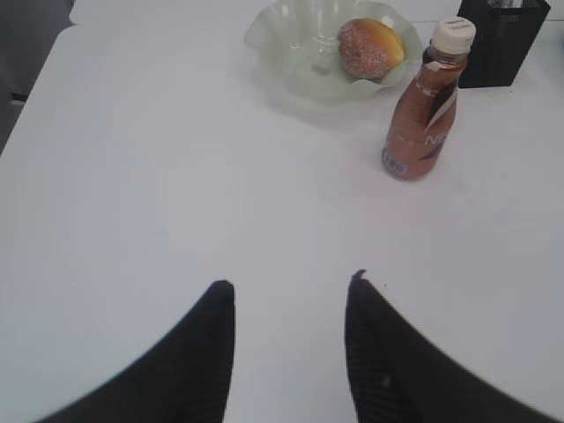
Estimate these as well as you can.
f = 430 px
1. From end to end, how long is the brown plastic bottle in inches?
6.4
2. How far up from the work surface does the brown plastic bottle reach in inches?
6.4
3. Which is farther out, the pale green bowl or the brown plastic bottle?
pale green bowl
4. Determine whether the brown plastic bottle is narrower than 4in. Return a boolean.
true
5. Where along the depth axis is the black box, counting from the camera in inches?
20.0
